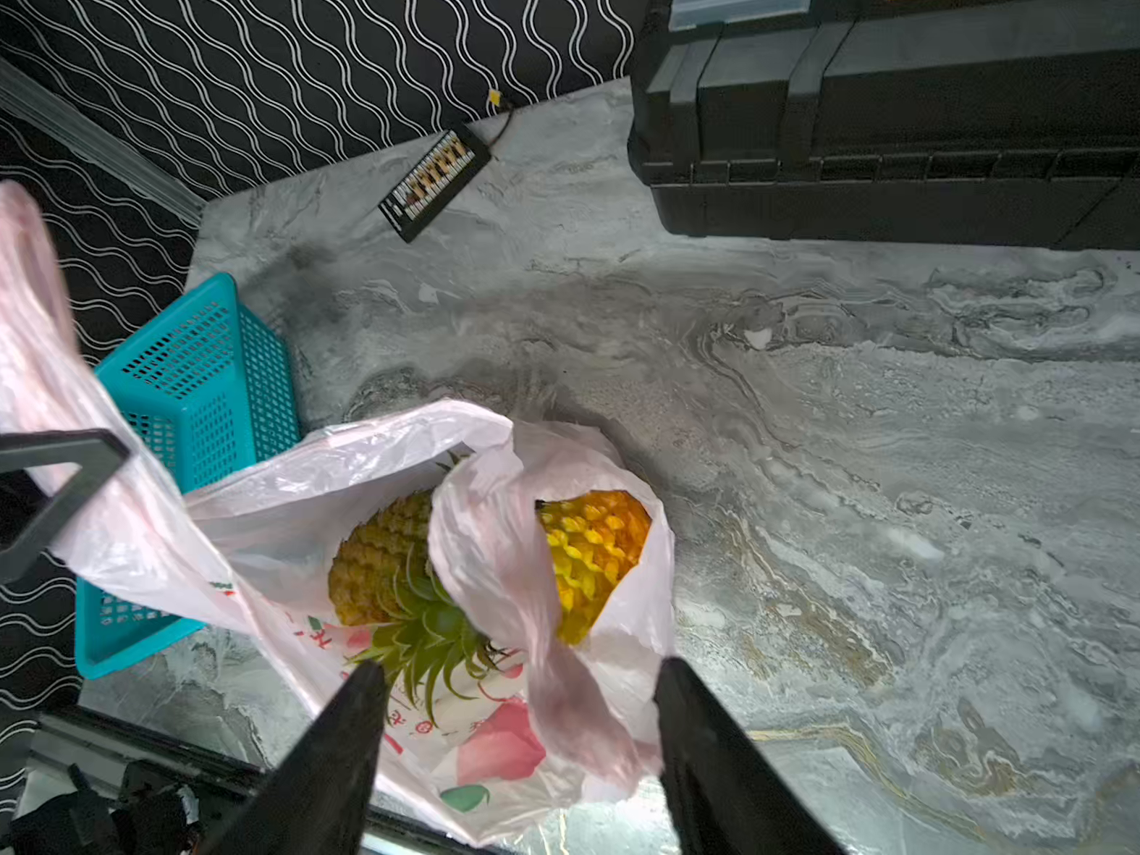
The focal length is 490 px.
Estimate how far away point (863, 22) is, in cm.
27.9
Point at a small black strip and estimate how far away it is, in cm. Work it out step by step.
Position in the image: (434, 182)
Opposite edges: (392, 226), (476, 136)
Apparent size = √((476 - 392)² + (226 - 136)²) = 123 px
Physical size ≈ 14.8 cm
Depth = focal length · physical size / apparent size = 490 · 14.8 / 123 = 59.0 cm
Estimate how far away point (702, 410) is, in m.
0.43
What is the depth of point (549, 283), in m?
0.52
